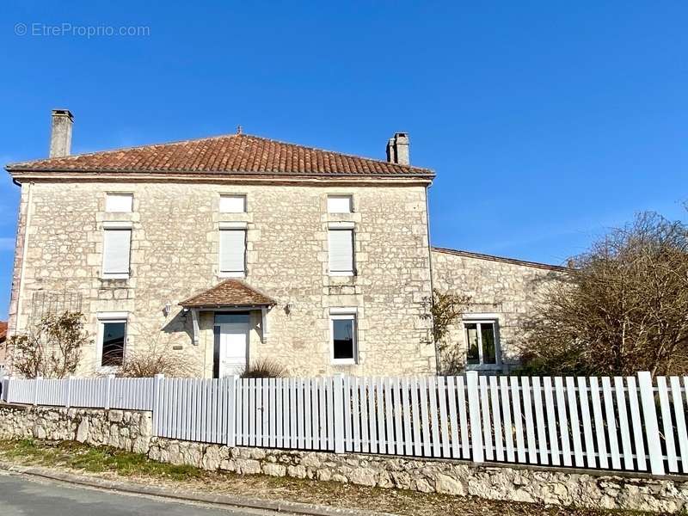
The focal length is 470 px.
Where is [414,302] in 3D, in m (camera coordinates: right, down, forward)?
(1.89, 1.20, 12.58)

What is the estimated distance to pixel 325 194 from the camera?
1322 centimetres

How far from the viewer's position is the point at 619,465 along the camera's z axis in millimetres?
4973

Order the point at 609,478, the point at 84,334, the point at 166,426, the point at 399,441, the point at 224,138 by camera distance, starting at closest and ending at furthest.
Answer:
the point at 609,478 → the point at 399,441 → the point at 166,426 → the point at 84,334 → the point at 224,138

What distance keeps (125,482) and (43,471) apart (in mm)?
1613

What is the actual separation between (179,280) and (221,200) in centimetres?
251

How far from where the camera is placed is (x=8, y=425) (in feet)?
30.3

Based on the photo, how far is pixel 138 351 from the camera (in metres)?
11.7

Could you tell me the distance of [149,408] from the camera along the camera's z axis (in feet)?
25.1

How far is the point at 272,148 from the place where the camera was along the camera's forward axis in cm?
1511

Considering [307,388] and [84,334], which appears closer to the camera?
[307,388]

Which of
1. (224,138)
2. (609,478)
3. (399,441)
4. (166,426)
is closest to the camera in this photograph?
(609,478)

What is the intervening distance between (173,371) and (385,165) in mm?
8119

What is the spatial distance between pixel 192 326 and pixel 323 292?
138 inches

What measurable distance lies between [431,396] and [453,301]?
783 cm

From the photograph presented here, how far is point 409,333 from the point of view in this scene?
12.4 metres

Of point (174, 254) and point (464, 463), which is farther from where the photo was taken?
point (174, 254)

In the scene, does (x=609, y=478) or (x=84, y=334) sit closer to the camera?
(x=609, y=478)

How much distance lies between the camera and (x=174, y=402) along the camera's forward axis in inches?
289

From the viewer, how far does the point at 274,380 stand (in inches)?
263

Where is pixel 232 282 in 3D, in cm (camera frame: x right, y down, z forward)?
(-295, 65, 1233)

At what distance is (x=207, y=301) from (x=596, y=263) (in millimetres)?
9085

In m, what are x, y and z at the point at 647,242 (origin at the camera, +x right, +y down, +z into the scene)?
(6.45, -0.34, 9.91)
